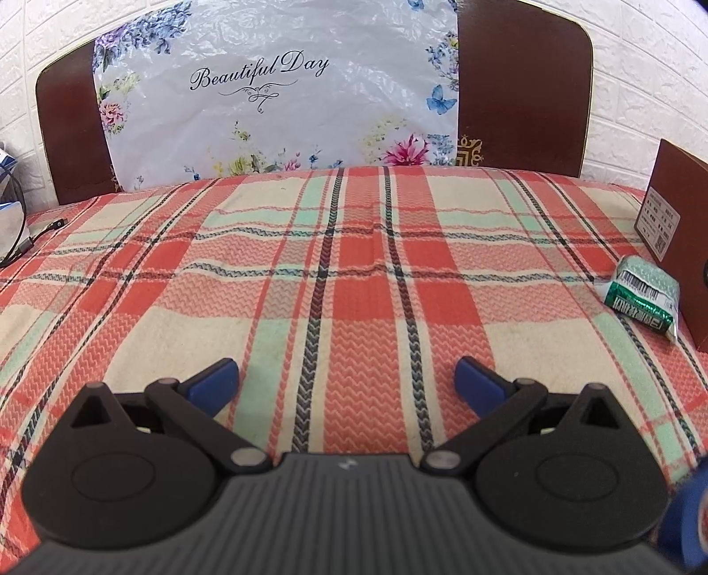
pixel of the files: files not found
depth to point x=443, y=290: 185 mm
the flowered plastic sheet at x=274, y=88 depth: 326 mm
